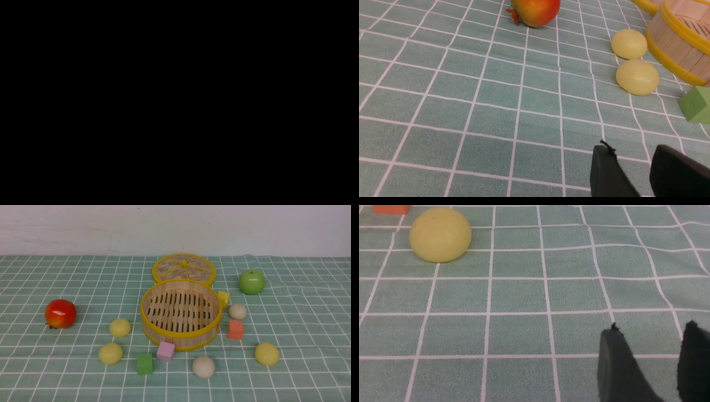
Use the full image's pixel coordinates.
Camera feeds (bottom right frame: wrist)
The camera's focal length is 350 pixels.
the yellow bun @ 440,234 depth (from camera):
11.9 in
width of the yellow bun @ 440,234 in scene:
2.2 in
